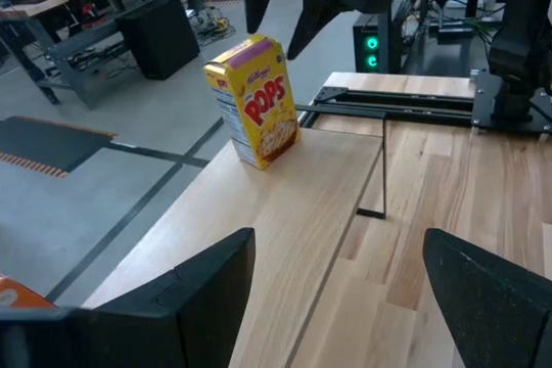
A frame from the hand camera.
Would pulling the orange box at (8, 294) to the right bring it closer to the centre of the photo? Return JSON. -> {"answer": "yes"}
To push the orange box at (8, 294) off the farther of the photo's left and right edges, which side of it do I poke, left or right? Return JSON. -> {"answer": "left"}
